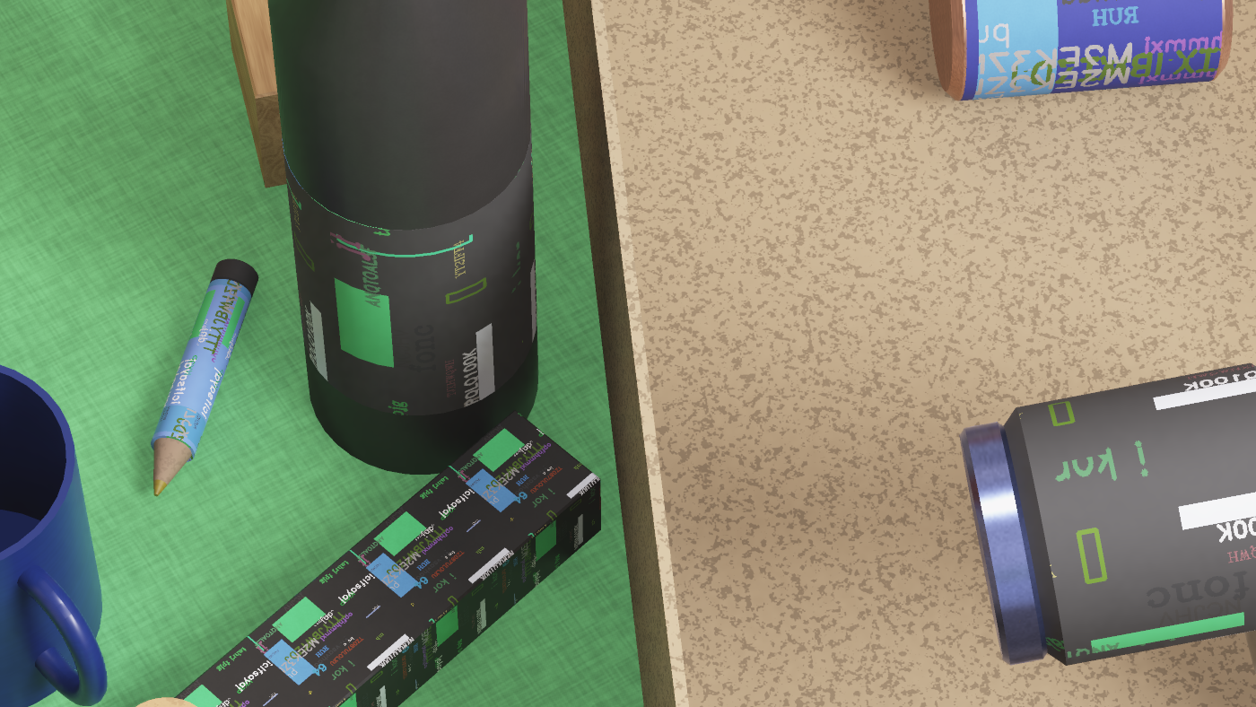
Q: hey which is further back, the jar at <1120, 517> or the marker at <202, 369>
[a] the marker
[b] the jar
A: [a]
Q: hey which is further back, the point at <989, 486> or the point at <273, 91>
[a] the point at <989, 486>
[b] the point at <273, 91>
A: [b]
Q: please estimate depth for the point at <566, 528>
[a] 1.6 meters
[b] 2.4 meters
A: [a]
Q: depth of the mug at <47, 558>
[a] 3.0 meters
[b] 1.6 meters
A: [b]
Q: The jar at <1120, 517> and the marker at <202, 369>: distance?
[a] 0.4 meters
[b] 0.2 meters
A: [a]
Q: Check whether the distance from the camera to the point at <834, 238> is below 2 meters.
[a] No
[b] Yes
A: [b]
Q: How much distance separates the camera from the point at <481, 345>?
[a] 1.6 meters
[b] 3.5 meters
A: [a]
